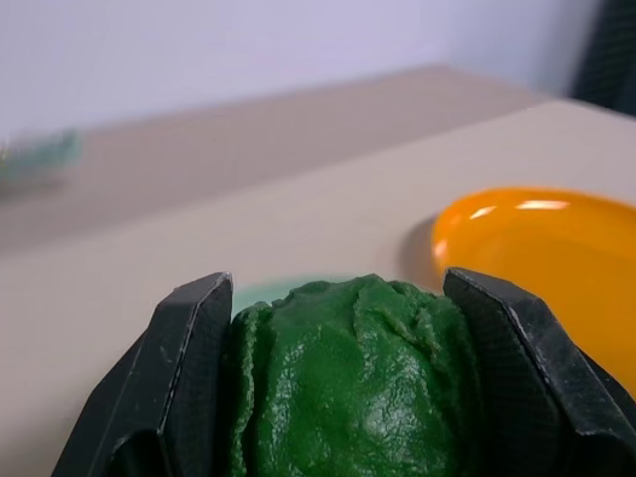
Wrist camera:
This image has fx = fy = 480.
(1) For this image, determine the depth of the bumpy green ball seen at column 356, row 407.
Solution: approximately 7.0 cm
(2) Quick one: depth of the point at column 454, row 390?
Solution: approximately 7.6 cm
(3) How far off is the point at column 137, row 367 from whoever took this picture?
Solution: approximately 6.4 cm
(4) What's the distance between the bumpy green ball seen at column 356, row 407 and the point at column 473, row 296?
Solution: approximately 3.0 cm
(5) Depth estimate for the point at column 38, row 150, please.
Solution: approximately 34.5 cm
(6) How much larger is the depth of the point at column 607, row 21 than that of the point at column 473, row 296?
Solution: approximately 94.1 cm
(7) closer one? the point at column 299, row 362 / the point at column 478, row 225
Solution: the point at column 299, row 362
